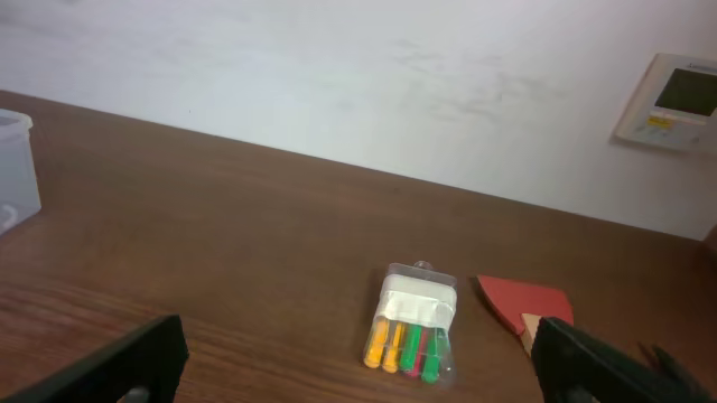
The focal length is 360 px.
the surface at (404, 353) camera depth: 28.5 cm
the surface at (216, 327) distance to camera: 29.4 cm
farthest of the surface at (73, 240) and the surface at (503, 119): the surface at (503, 119)
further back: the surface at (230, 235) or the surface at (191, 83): the surface at (191, 83)
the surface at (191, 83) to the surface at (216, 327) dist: 47.4 cm
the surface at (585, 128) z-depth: 57.3 cm
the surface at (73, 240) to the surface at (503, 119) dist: 58.9 cm
